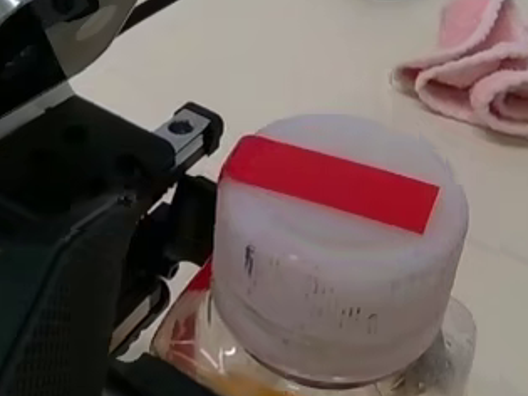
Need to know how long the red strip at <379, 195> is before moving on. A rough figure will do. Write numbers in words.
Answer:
thirty-three millimetres
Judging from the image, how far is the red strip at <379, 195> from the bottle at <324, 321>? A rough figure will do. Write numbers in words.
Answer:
twenty-two millimetres
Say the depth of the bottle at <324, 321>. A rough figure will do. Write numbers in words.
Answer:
one hundred three millimetres
